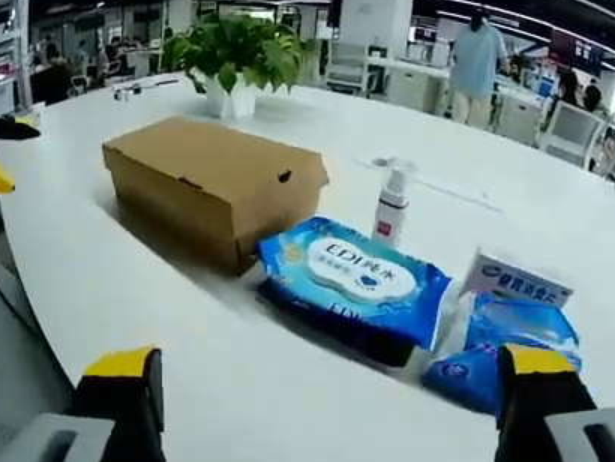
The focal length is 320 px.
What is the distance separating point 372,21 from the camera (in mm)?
4517

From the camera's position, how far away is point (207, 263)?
342mm

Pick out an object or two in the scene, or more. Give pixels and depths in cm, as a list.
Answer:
- potted green plant (230, 54): 66.6 cm
- small white box (518, 284): 26.3 cm
- white round table (341, 444): 19.1 cm
- white spray bottle (390, 204): 30.8 cm
- closed brown cardboard shoe box (212, 180): 30.5 cm

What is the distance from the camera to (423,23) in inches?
203.58

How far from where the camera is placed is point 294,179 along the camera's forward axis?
0.345 metres

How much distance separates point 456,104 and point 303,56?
2.205m

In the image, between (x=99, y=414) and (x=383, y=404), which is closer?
(x=99, y=414)

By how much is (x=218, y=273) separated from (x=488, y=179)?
21.98 inches

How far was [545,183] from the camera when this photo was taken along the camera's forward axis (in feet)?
1.977

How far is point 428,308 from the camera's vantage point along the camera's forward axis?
0.251 m

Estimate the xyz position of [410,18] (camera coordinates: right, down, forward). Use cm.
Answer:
(187.6, -397.3, 472.9)

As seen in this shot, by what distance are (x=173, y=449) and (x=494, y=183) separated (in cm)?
67.5

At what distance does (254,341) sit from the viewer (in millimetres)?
266

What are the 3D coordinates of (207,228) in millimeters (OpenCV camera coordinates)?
(-103, -2, 317)

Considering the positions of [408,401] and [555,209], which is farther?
[555,209]

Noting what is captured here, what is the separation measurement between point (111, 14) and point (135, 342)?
7157mm

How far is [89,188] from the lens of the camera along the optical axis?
0.466m

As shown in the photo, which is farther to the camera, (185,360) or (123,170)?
(123,170)
